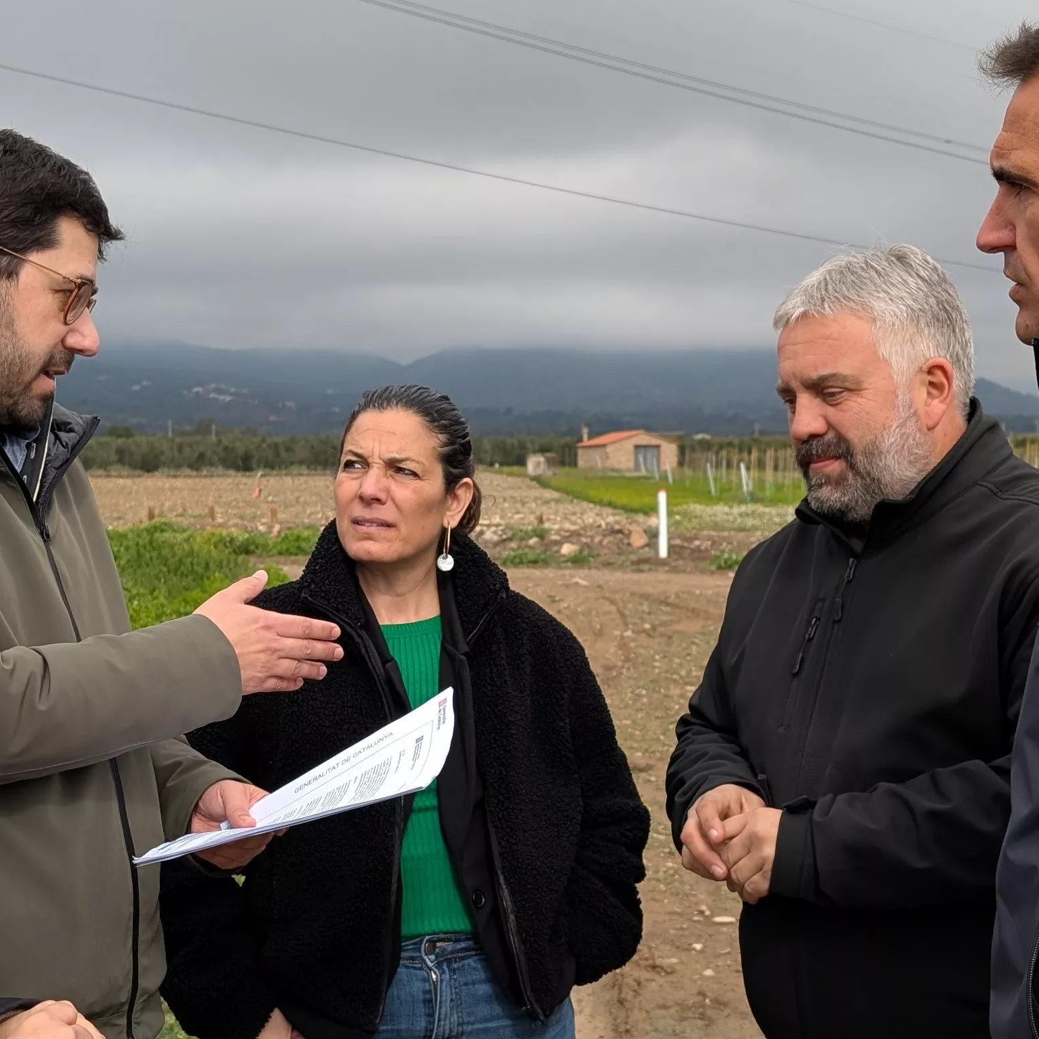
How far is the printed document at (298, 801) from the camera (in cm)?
183.0
